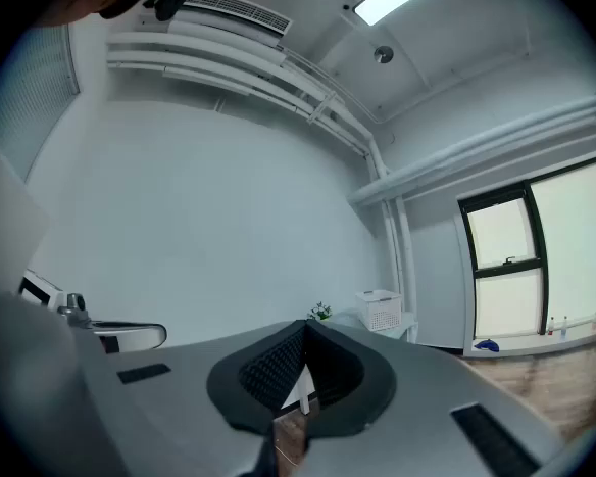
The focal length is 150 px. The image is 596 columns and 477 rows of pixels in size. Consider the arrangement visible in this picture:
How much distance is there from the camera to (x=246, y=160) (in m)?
1.203

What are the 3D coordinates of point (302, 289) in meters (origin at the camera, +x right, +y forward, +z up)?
(0.036, 1.245, -0.425)

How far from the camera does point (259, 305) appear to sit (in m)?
1.027

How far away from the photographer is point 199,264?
87.5 centimetres

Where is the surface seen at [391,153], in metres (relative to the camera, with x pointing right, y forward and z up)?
(1.219, 1.695, 1.130)

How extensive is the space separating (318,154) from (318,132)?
45.8 centimetres

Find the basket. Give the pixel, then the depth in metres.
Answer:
(382, 309), 0.865 metres

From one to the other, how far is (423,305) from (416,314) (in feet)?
0.436

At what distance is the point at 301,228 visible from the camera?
137.5 centimetres

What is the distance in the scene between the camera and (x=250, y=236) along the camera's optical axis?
3.610ft

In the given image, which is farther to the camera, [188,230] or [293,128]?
[293,128]

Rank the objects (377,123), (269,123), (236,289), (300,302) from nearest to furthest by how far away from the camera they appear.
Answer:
(236,289) < (300,302) < (269,123) < (377,123)

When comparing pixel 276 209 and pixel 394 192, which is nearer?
pixel 276 209

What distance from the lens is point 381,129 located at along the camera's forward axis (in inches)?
71.15

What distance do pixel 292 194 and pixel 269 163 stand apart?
0.352 meters

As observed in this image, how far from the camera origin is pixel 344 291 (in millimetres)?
1512

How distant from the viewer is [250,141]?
1.262m

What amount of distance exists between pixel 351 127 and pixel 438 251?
192.3 cm
